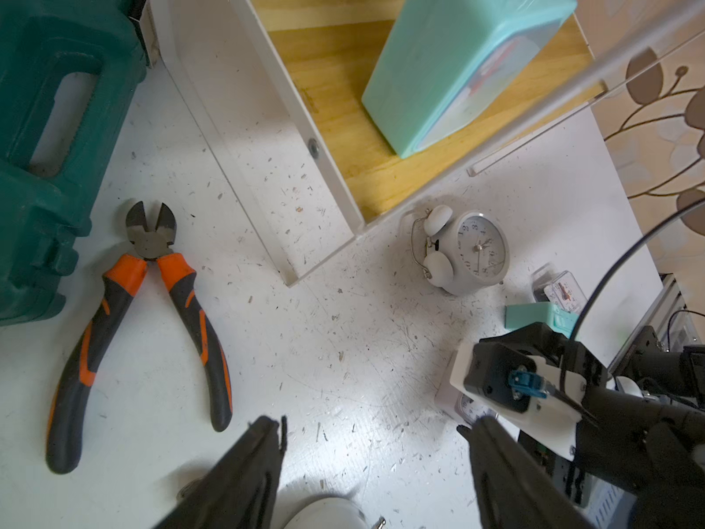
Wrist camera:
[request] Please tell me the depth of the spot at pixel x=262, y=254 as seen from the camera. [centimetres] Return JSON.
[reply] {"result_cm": 25.6}
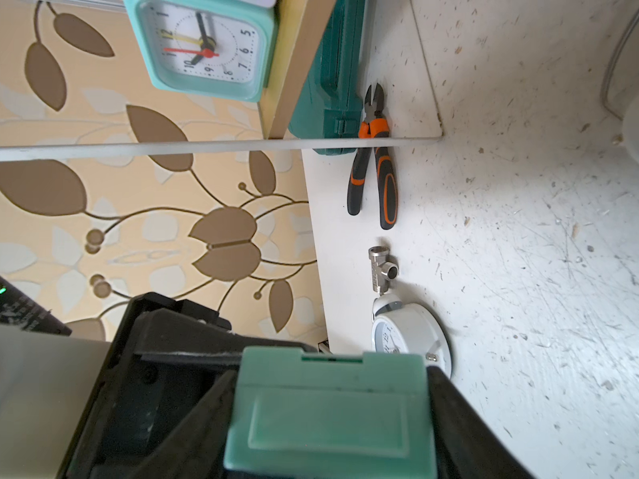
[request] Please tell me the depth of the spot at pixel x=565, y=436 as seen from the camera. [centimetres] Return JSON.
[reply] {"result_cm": 17.8}
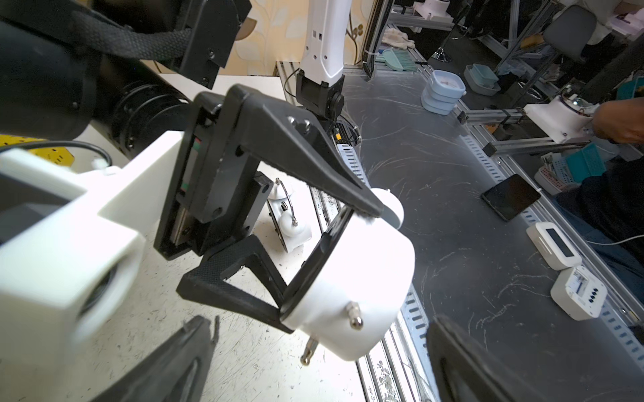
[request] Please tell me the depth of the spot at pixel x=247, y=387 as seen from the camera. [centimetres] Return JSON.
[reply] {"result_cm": 27.2}
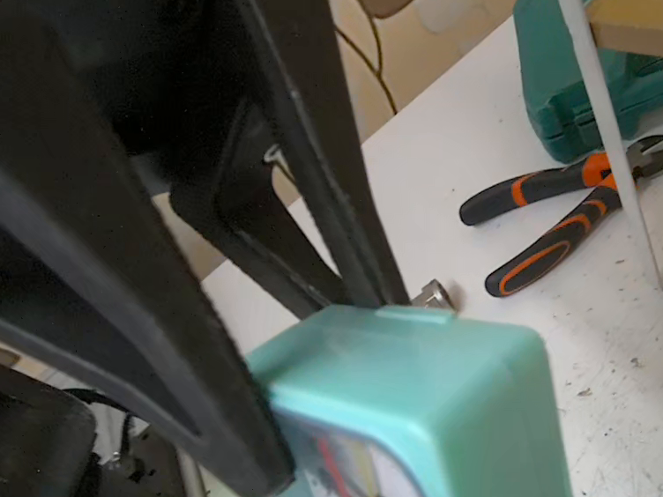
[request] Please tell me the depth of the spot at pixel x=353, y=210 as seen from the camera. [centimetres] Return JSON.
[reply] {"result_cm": 11.9}
